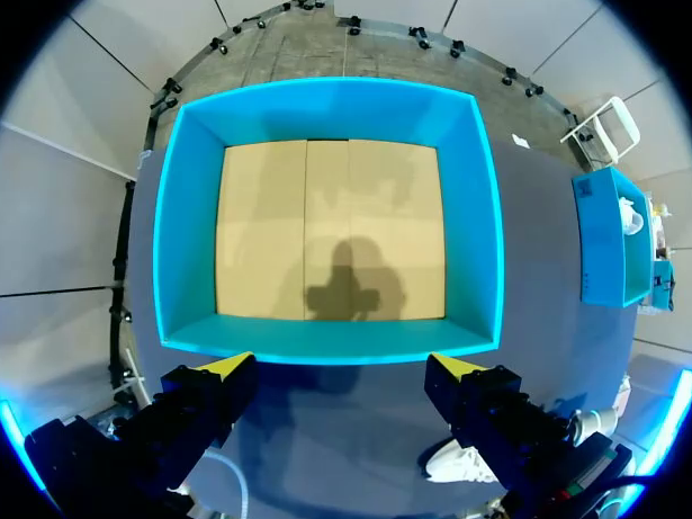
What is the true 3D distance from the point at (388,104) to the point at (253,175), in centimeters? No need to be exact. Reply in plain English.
Going straight from the point at (388,104) to the point at (253,175) covers 23 cm.
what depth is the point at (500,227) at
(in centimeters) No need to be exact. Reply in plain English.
The camera's distance to the point at (500,227) comes out to 21 cm.
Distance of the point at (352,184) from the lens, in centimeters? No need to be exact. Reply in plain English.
The depth of the point at (352,184) is 34 cm.
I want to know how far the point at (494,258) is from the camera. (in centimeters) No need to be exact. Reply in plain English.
The z-distance from the camera to the point at (494,258) is 21 cm.
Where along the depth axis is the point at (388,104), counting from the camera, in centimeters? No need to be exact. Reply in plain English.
In camera coordinates, the point at (388,104) has a depth of 25 cm.
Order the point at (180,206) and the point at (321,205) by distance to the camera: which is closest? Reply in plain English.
In the comparison between the point at (180,206) and the point at (321,205), the closer to the camera is the point at (180,206).
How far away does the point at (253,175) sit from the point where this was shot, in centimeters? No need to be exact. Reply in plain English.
The distance from the camera to the point at (253,175) is 34 cm.
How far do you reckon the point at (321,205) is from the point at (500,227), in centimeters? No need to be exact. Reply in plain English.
A string stretched from the point at (321,205) to the point at (500,227) would measure 24 cm.
